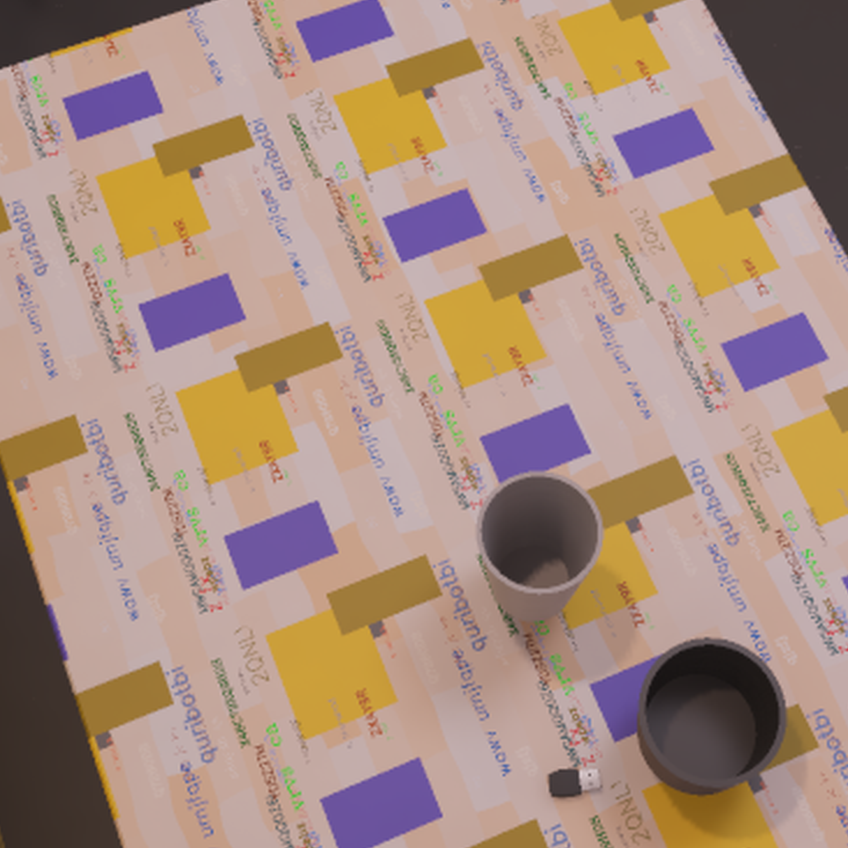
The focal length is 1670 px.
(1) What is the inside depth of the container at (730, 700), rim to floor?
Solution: ~0.055 meters.
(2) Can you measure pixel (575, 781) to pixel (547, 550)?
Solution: ~0.145 meters.
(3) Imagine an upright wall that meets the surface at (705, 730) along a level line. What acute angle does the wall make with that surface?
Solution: ~90 deg.
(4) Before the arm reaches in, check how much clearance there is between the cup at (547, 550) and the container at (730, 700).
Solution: ~0.062 meters.
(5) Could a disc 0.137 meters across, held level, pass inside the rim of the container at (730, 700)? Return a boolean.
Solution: False
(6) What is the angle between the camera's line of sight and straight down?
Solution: ~21 deg.
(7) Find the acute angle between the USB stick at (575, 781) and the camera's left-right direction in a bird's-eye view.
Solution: ~6 deg.
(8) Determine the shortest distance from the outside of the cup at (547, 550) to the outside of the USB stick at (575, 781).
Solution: ~0.091 meters.
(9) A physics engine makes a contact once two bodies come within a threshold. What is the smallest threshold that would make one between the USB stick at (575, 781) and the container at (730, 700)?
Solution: ~0.028 meters.
